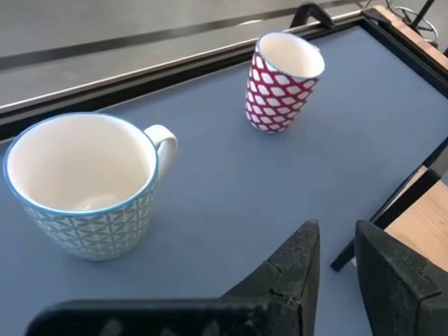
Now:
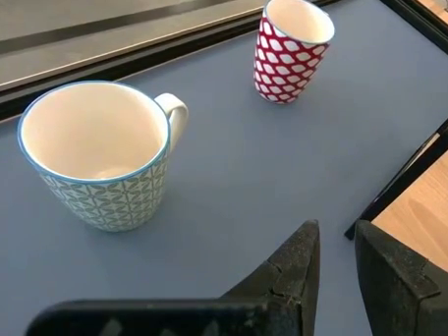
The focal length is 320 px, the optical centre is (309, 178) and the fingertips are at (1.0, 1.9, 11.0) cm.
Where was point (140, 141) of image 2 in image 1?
[127, 173]
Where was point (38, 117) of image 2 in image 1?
[25, 149]
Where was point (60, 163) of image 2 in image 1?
[44, 195]
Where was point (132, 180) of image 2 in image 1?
[116, 212]
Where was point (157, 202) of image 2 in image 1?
[142, 232]
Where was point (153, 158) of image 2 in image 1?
[140, 190]
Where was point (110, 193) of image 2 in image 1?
[94, 225]
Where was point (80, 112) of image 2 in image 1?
[68, 143]
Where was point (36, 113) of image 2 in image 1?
[23, 145]
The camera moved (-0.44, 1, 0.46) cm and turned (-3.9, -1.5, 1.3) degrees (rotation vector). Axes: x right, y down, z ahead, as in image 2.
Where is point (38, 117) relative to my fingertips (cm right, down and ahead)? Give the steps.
Same point in image 1: (25, 149)
Lens distortion: small
With the camera's turn undone = (25, 149) rotated by (3.9, 1.5, -1.3) degrees = (37, 134)
Disparity in y = 134 - 117 = 17 px
Pixels from centre = 134 - 178 = -44 px
Depth = (focal length * move down - pixels from centre * move ahead) / disparity = (320 * 1 - (-44) * 0.46) / 17 = (320 - (-20.24)) / 17 = 340.24 / 17 = 20.0 cm
Right of the camera ≈ -17.2 cm
Down from the camera ≈ -3.9 cm
From the fingertips = (right, down, depth) - fingertips = (-17.2, -3.9, 20.0) - (1.0, 1.9, 11.0) = (-18.2, -5.8, 9.0) cm
Between the fingers? no
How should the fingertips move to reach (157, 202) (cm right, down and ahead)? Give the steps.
Same point in image 1: (142, 232)
Lens distortion: small
With the camera's turn undone = (142, 232) rotated by (3.9, 1.5, -1.3) degrees = (155, 213)
Disparity in y = 213 - 202 = 11 px
Pixels from centre = 213 - 178 = 35 px
Depth = (focal length * move down - pixels from centre * move ahead) / disparity = (320 * 1 - 35 * 0.46) / 11 = (320 - 16.1) / 11 = 303.9 / 11 = 27.6 cm
Right of the camera = (x - centre x) * depth / focal length = (157 - 309) * 27.6 / 320 = -13.1 cm
Down from the camera = (y - centre y) * depth / focal length = (202 - 178) * 27.6 / 320 = 2.1 cm
From the fingertips = (right, down, depth) - fingertips = (-13.1, 2.1, 27.6) - (1.0, 1.9, 11.0) = (-14.1, 0.2, 16.6) cm
Between the fingers? no
